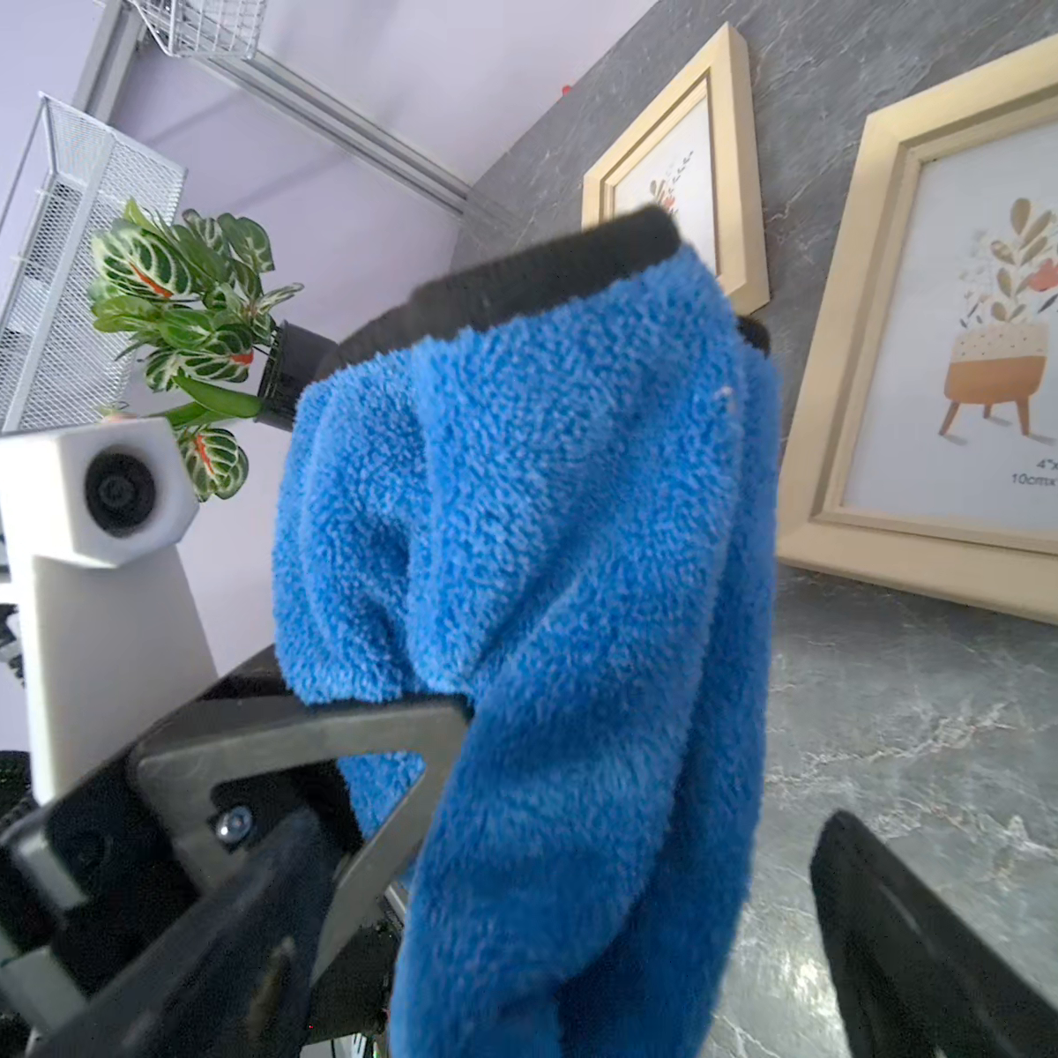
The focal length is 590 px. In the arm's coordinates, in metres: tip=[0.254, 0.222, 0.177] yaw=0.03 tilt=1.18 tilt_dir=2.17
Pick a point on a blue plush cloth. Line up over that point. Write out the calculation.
Blue plush cloth: at (521, 553)
Where the gripper would land: (1002, 841)
Gap right in the image ≈ 0.011 m (measured in the arm's xy plane; from this camera angle, the point appears left of the landing spot)
Gap up in the image ≈ 0.041 m
Image right, in the arm's axes = (cos(yaw), sin(yaw)) = (cos(0.03), sin(0.03)) = (1.000, 0.030)
Image up, in the arm's axes = (-sin(yaw), cos(yaw)) = (-0.030, 1.000)
Move = gap right × image right + gap up × image up = 0.011 × (1.000, 0.030) + 0.041 × (-0.030, 1.000) = (0.010, 0.041) m
New position = tip + move = (0.254, 0.222) + (0.010, 0.041) = (0.264, 0.263) m
Distance to move = √(0.010² + 0.041²) = 0.042 m
Lined up before the move (within 0.02 m)? 0.042 ≥ 0.02, so no
